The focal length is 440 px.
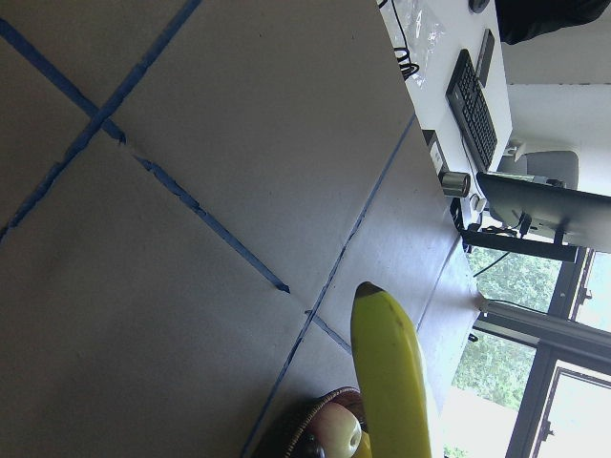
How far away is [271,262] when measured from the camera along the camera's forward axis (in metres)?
0.545

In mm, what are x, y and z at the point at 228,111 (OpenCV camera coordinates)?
(-78, -122, 449)

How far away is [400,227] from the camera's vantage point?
813 millimetres

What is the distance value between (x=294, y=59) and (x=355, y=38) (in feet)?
0.434

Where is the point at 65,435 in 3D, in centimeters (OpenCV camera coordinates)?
(-20.4, 17.3, 37.4)

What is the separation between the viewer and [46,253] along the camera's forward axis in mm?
336

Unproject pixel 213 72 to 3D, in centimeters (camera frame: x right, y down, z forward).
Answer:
(-8.9, -15.2, 42.5)

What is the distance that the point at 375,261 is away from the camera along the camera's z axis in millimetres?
760

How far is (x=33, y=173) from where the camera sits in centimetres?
31.8

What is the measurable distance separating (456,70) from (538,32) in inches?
23.58

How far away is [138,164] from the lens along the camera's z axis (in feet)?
1.253

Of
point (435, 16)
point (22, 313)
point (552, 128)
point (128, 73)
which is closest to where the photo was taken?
point (22, 313)

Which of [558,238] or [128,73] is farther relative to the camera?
[558,238]

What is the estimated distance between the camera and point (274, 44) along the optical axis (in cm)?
48.1

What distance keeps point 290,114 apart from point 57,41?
26.2 cm

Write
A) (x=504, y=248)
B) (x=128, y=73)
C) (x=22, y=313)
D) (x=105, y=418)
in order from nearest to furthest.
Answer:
(x=22, y=313) → (x=128, y=73) → (x=105, y=418) → (x=504, y=248)

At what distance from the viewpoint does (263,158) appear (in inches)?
19.66

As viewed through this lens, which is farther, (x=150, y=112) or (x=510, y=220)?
(x=510, y=220)

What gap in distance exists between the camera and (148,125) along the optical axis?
383mm

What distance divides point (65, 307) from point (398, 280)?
2.025 feet

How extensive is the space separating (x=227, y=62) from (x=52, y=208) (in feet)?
0.701

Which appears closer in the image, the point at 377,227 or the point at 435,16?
the point at 377,227

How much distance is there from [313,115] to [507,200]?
0.701m
